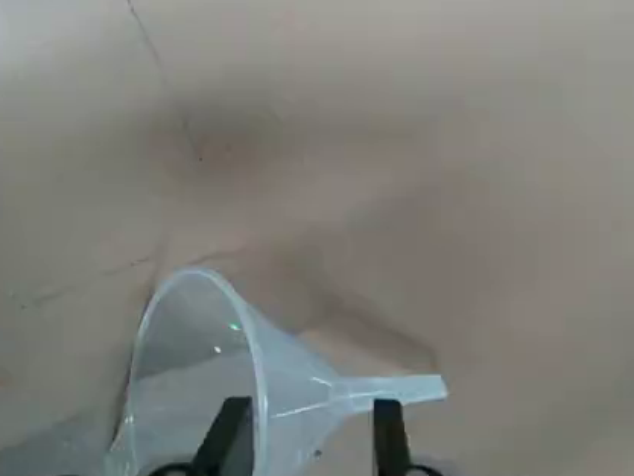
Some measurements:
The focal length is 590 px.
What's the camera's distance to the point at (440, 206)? about 9.3 in
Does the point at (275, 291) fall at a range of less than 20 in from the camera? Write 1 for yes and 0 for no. 1
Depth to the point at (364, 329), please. about 9.5 in
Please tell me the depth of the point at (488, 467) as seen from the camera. about 11.4 in
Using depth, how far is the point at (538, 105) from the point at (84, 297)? about 7.4 in
